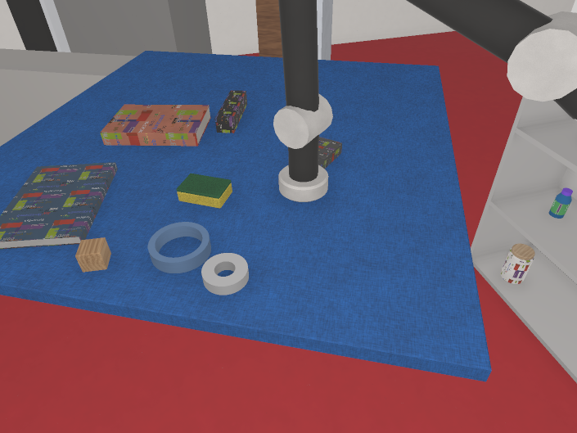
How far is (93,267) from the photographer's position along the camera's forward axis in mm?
655

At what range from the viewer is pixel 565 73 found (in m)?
0.42

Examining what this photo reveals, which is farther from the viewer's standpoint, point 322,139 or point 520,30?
point 322,139

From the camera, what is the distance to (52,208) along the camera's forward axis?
0.76 m

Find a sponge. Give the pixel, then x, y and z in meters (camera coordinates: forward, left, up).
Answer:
[205,190], at (0.776, 0.156, 0.049)

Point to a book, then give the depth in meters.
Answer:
(52, 207), 0.766 meters

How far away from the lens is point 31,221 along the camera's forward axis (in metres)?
0.73

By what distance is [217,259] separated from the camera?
64.8 centimetres

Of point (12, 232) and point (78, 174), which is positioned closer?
point (12, 232)

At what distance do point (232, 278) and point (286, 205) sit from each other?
0.22m

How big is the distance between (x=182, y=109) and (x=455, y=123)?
2161 mm

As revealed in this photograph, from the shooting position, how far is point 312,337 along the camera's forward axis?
1.827ft

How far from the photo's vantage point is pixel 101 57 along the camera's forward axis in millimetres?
1749

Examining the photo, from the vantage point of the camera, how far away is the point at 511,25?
438mm

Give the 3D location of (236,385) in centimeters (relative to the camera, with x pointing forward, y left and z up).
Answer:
(132.9, 16.6, -53.7)

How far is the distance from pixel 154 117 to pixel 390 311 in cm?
73.9

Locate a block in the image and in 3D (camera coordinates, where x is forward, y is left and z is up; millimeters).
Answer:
(93, 254), at (640, 299, -59)

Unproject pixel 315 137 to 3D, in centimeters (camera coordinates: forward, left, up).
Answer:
(73.2, -4.8, 13.8)

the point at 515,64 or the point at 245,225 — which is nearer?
the point at 515,64

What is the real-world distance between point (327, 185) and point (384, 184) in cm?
11.7
